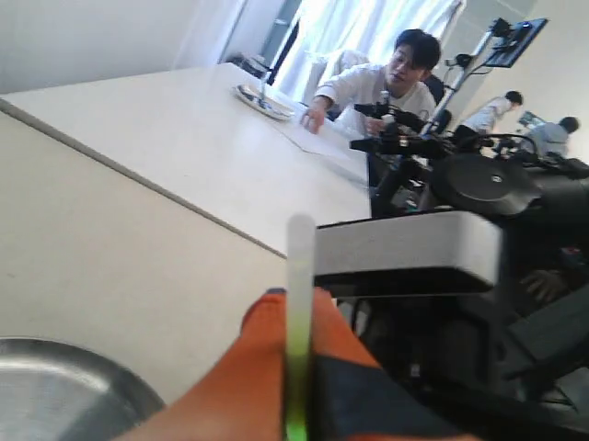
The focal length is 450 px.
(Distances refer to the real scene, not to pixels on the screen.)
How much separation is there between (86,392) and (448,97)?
1605 millimetres

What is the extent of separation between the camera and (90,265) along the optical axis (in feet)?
1.816

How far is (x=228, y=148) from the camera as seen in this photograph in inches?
45.04

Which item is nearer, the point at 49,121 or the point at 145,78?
the point at 49,121

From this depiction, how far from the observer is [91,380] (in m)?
0.416

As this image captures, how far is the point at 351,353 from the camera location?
8.4 centimetres

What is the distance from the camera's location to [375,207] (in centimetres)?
142.7

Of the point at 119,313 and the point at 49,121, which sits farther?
the point at 49,121

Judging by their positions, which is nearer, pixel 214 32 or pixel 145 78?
pixel 145 78

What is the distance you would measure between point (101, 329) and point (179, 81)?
1138mm

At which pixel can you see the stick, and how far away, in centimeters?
(298, 303), 9.5 centimeters

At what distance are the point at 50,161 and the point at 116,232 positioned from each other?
0.186 metres

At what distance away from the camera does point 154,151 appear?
909 mm

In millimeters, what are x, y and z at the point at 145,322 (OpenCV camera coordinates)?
(-167, 139, 515)

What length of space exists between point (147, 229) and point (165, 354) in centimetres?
23.6

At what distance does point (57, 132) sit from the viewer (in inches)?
31.04

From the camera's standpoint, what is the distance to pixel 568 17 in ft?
12.143

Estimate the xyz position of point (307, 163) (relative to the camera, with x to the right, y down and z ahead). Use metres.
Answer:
(0.045, -0.113, 1.381)
